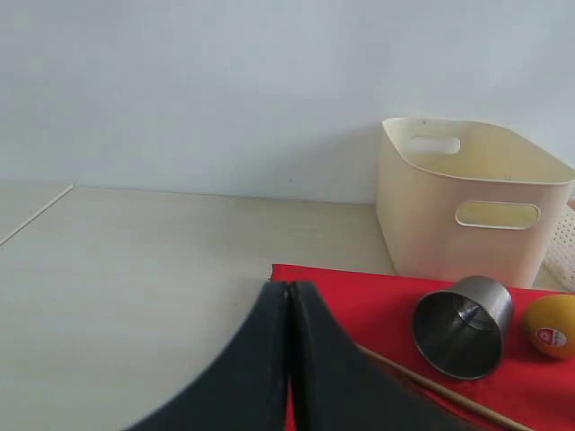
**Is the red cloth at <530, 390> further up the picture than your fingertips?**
no

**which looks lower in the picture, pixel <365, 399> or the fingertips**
pixel <365, 399>

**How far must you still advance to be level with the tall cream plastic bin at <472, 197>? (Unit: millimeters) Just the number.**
300

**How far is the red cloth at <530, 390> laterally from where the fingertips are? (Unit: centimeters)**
right 19.3

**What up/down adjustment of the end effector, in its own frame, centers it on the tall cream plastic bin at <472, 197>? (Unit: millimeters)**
down 80

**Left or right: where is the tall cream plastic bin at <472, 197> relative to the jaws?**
right

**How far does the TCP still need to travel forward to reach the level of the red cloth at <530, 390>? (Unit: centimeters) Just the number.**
17.8

